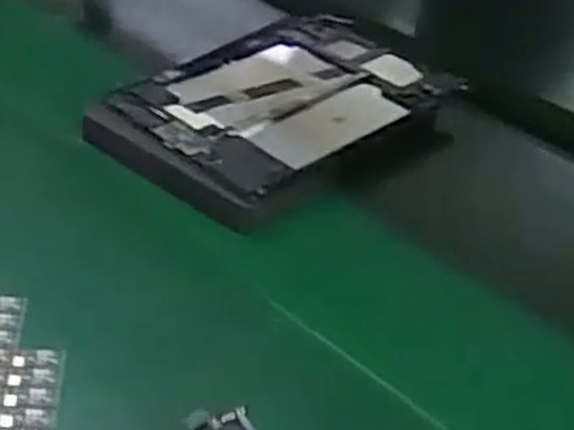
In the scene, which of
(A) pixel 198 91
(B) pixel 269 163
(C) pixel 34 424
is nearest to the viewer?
(C) pixel 34 424

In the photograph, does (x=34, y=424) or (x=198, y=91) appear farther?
(x=198, y=91)

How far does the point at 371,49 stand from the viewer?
0.669 metres

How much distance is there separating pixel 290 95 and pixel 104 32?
22.4 centimetres

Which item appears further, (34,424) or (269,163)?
(269,163)

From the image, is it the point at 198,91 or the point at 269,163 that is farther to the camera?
the point at 198,91

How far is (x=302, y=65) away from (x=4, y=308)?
32.2cm

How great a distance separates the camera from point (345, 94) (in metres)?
0.602

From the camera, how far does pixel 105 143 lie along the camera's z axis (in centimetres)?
53.7

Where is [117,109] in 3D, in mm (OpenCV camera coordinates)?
(-115, -72, 543)

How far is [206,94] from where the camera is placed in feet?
1.883

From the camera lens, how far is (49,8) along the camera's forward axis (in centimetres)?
72.5

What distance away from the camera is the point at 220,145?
52.1cm

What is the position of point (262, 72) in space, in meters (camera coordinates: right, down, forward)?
(-0.019, -0.105, 0.609)

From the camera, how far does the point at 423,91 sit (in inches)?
24.08

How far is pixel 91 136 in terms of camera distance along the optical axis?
1.780 feet

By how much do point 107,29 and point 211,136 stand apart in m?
0.250

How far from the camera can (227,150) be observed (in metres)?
0.518

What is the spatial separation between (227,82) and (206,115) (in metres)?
0.049

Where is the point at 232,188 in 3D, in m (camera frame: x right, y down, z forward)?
(-0.033, -0.016, 0.493)

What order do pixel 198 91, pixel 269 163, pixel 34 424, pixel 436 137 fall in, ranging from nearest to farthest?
pixel 34 424, pixel 269 163, pixel 198 91, pixel 436 137

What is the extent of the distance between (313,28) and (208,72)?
0.383ft

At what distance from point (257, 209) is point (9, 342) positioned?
166 mm
